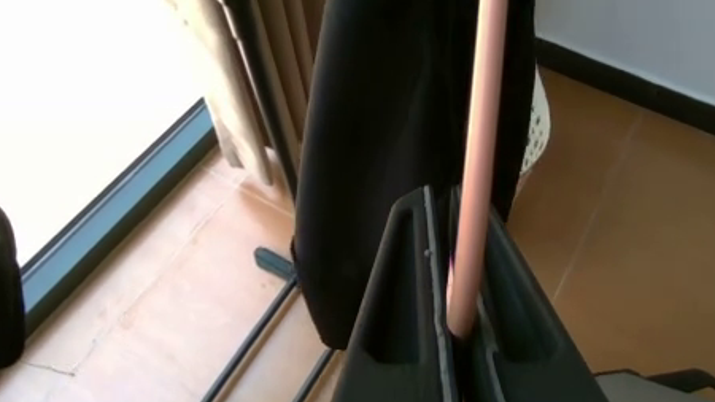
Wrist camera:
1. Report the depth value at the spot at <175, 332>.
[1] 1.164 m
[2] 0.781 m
1
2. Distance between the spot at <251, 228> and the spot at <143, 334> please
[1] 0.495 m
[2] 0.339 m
2
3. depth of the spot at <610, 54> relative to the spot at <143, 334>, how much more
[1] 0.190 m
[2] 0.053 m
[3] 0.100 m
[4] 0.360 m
1
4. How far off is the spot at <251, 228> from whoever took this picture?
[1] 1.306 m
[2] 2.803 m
1
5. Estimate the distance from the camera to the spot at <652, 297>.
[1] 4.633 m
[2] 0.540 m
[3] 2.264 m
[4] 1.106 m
4
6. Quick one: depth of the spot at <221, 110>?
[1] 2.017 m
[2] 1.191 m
2
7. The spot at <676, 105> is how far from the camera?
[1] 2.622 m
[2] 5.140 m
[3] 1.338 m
3
